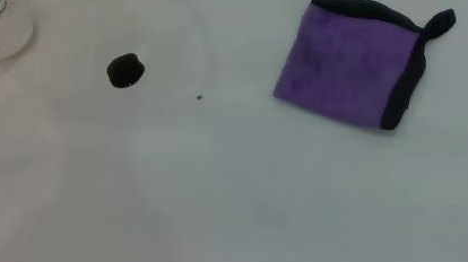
Is the stain located at column 124, row 71 less or more of a hazard to an arm working on the right side of the view than to one on the left?
Answer: Less.
To centre the stain located at column 124, row 71 in the photo, should the stain located at column 124, row 71 be slid right or left, as seen from the camera?
Answer: Right.
